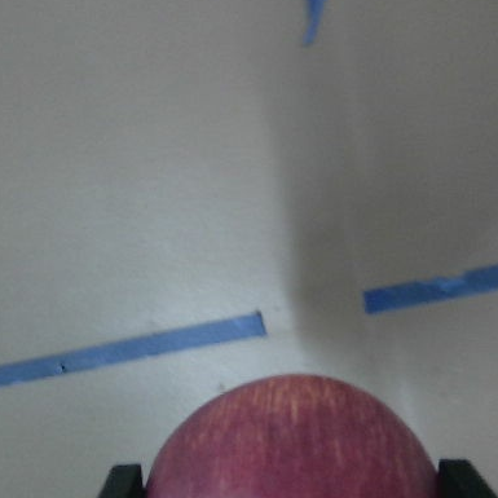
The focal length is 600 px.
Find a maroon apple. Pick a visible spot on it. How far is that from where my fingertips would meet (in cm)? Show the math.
Where the fingertips would meet: at (287, 486), depth ≈ 16.0 cm
Maroon apple: at (294, 477), depth ≈ 13.1 cm
Ahead = object depth - fingertip depth = 13.1 - 16.0 = -2.9 cm
Right of the fingertips ≈ -0.1 cm
Down from the fingertips ≈ -1.3 cm
Distance = √(ahead² + right² + down²) = √((-2.9)² + (-0.1)² + (-1.3)²) = 3.2 cm
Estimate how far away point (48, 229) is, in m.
0.25
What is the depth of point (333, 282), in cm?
23.6
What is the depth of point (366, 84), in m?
0.22
